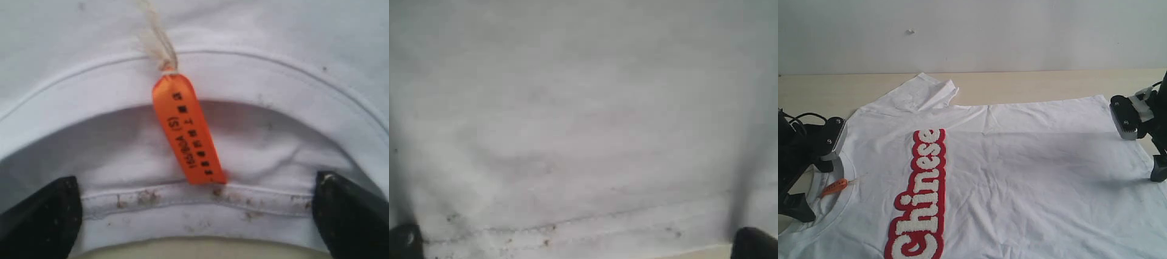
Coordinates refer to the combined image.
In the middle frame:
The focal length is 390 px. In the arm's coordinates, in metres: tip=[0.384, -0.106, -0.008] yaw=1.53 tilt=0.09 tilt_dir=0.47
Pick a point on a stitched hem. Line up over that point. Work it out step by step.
Stitched hem: pixel (563, 237)
Going straight down, the gripper lands at: (573, 218)
Error right in the picture ≈ -0.004 m
Error up in the picture ≈ -0.007 m
Picture right, in the arm's axes = (cos(yaw), sin(yaw)) = (cos(1.53), sin(1.53)) = (0.041, 0.999)
Picture up, in the arm's axes = (-sin(yaw), cos(yaw)) = (-0.999, 0.041)
Move = error right × picture right + error up × picture up = -0.004 × (0.041, 0.999) + (-0.007) × (-0.999, 0.041) = (0.007, -0.004) m
New position = tip + move = (0.384, -0.106) + (0.007, -0.004) = (0.391, -0.110) m
Distance to move = √(0.007² + (-0.004)²) = 0.008 m
Lined up before moving (within 0.02 m)? 0.008 < 0.02, so yes
